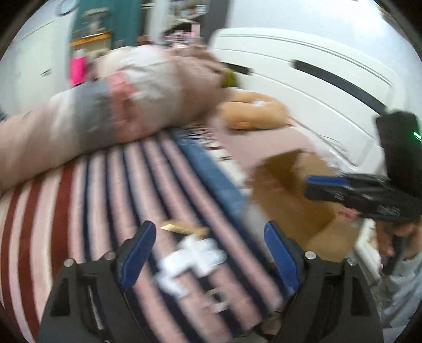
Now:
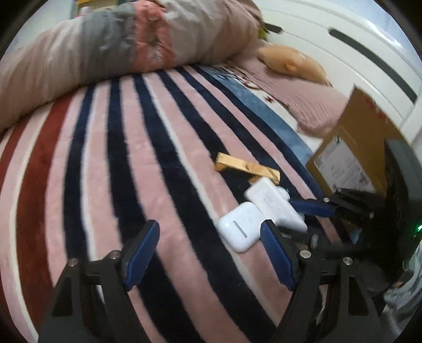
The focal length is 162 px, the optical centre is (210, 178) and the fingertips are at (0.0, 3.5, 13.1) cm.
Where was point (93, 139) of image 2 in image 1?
[94, 208]
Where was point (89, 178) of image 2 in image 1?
[93, 235]
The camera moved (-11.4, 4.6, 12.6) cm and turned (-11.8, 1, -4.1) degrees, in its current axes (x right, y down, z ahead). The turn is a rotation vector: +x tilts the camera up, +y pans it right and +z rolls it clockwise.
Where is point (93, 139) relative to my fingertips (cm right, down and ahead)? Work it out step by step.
Match in image 1: (94, 208)
Lens distortion: too large to triangulate
Depth by eye ≈ 20.0 cm
Right of the camera ≈ -18.5 cm
Down from the camera ≈ -6.2 cm
From the fingertips = (right, down, depth) - fingertips = (-18.5, -6.2, 20.0) - (0.0, 3.5, 13.1) = (-18.5, -9.7, 6.9) cm
Would closing now pinch that exact spot? no
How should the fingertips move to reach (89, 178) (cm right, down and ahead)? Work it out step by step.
Match in image 1: (93, 235)
Lens distortion: too large to triangulate
Depth by eye ≈ 16.1 cm
Right of the camera ≈ -15.2 cm
Down from the camera ≈ 0.0 cm
From the fingertips = (right, down, depth) - fingertips = (-15.2, 0.0, 16.1) - (0.0, 3.5, 13.1) = (-15.2, -3.5, 3.0) cm
Would closing now pinch that exact spot? no
